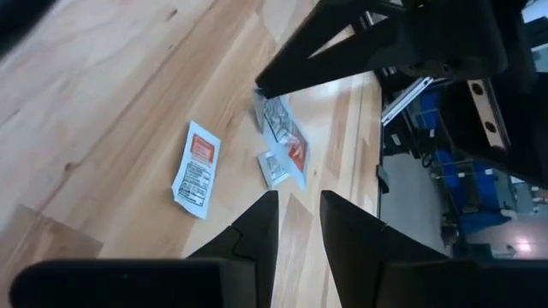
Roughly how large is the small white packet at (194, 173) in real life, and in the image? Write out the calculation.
Physical size ≈ 6.0 cm
Endpoints: (187, 210), (203, 129)
Apparent size = √((203 - 187)² + (210 - 129)²) = 83 px
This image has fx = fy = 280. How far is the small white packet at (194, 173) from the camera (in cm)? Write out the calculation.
Distance = focal length · physical size / apparent size = 280 · 6.0 / 83 = 20.2 cm
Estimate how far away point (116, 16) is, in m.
0.169
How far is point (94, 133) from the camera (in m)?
0.147
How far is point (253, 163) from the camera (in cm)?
24.4
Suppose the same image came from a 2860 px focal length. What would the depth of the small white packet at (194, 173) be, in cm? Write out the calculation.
Distance = focal length · physical size / apparent size = 2860 · 6.0 / 83 = 206.7 cm
